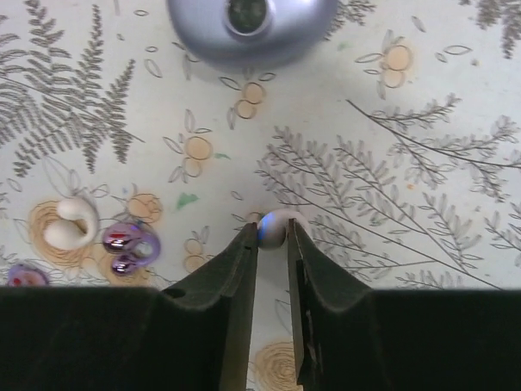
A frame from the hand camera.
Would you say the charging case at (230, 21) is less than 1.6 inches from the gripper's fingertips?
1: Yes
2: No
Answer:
2
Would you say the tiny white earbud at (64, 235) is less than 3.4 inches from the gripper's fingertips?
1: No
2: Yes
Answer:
1
